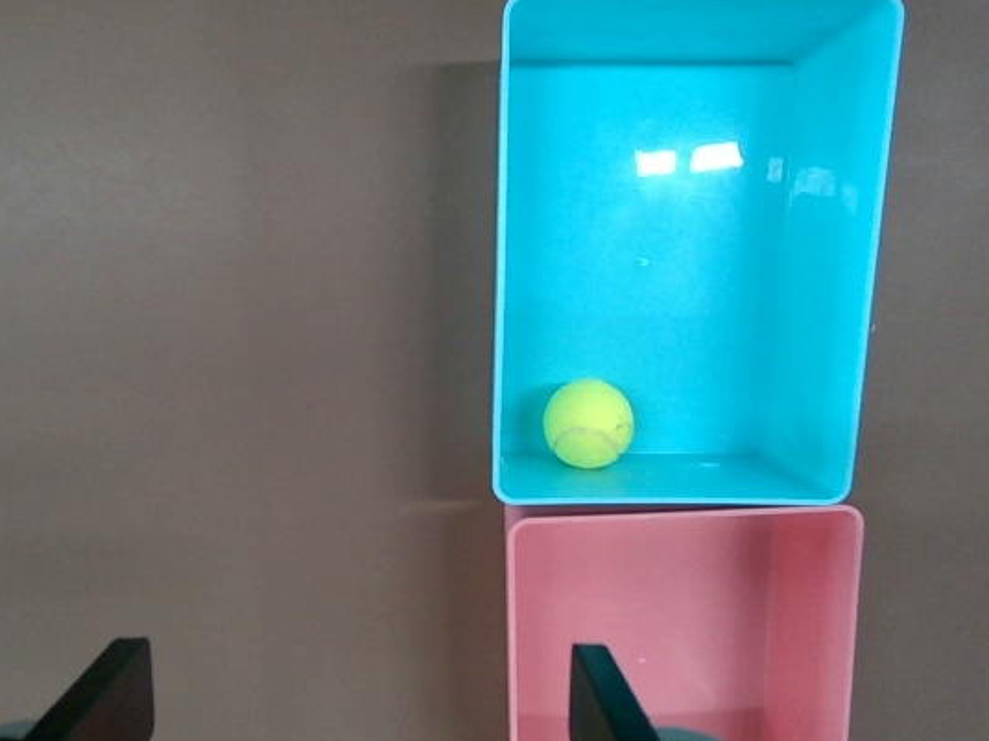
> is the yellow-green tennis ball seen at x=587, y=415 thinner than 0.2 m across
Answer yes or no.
Yes.
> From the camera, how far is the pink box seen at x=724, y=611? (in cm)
59.2
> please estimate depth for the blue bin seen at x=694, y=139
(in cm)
53.6
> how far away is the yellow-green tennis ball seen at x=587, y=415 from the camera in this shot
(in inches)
19.9
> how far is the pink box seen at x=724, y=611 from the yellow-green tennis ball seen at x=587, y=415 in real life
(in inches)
9.0
